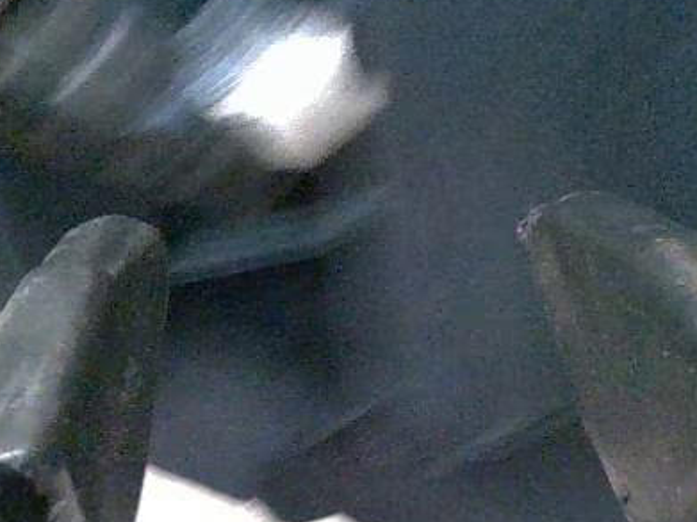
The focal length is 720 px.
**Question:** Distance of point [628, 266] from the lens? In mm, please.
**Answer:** 77

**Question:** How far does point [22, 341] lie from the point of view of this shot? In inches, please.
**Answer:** 2.5

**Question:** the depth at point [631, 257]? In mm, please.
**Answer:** 78

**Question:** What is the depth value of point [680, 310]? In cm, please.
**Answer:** 6.9

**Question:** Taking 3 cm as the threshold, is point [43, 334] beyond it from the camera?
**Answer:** yes

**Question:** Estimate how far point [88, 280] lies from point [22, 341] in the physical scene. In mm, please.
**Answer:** 11

